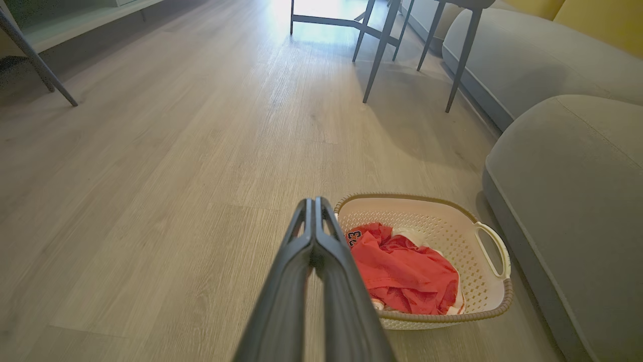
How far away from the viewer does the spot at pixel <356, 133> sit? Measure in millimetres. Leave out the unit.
920

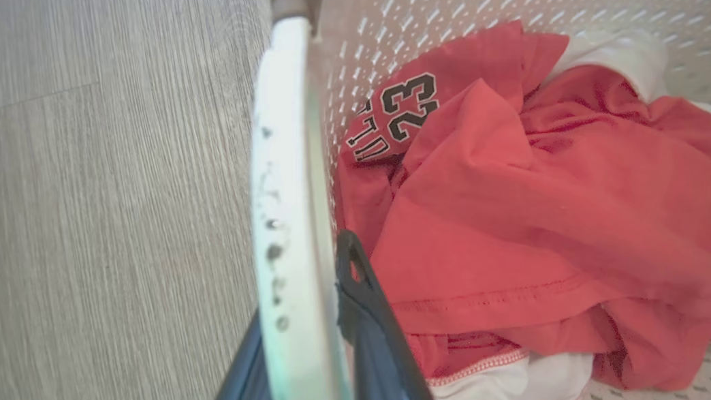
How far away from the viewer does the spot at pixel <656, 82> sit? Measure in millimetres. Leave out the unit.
205

